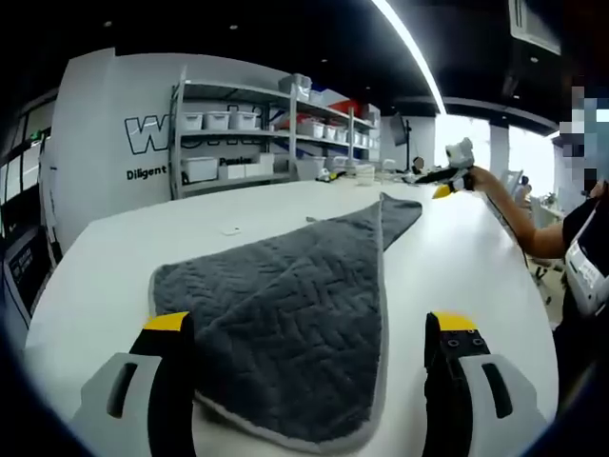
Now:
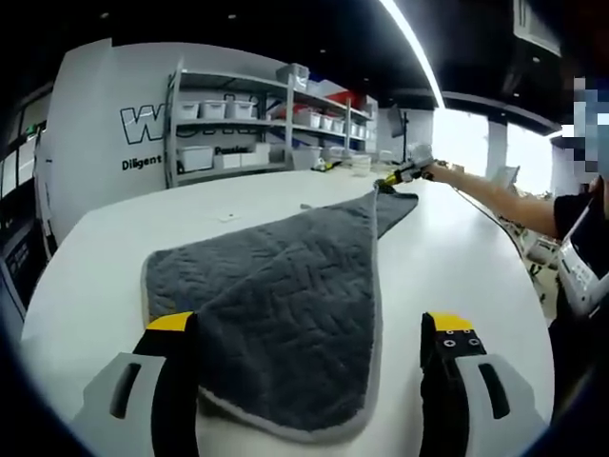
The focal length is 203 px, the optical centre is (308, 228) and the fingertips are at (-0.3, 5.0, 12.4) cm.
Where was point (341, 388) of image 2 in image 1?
[347, 402]
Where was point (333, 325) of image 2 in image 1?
[340, 340]
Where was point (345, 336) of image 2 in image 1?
[352, 351]
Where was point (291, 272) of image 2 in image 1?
[298, 289]
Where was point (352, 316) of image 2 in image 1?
[359, 331]
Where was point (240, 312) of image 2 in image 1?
[248, 329]
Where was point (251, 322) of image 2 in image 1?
[258, 337]
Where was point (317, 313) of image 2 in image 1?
[323, 329]
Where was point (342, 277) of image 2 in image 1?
[347, 292]
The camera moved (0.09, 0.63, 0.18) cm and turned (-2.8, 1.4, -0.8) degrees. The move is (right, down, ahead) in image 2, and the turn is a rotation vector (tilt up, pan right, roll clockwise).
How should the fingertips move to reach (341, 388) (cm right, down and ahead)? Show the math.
Match in image 1: (347, 402)
Lens distortion: too large to triangulate
Estimated depth ~ 9.6 cm
Right of the camera ~ 2.1 cm
Down from the camera ~ 10.1 cm
From the fingertips = (right, down, depth) - fingertips = (2.1, 10.1, 9.6) - (-0.3, 5.0, 12.4) = (2.4, 5.1, -2.8) cm
Between the fingers? no
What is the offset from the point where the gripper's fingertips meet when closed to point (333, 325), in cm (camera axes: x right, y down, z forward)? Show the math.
Match in image 1: (340, 340)
Lens distortion: too large to triangulate
Estimated depth ~ 15.2 cm
Right of the camera ~ 2.1 cm
Down from the camera ~ 7.9 cm
From the fingertips = (right, down, depth) - fingertips = (2.1, 7.9, 15.2) - (-0.3, 5.0, 12.4) = (2.4, 2.9, 2.8) cm
Between the fingers? no
